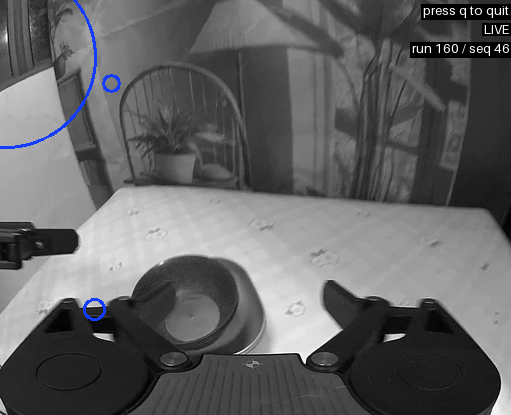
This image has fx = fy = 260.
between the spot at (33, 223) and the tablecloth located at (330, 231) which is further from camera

The spot at (33, 223)

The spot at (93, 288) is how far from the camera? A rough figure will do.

14 in

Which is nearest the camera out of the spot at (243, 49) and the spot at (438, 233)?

The spot at (438, 233)

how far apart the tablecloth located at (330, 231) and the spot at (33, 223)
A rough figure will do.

48 in

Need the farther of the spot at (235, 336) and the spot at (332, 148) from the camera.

The spot at (332, 148)

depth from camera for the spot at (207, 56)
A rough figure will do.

20 in

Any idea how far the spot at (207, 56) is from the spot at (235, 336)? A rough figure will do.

22 in

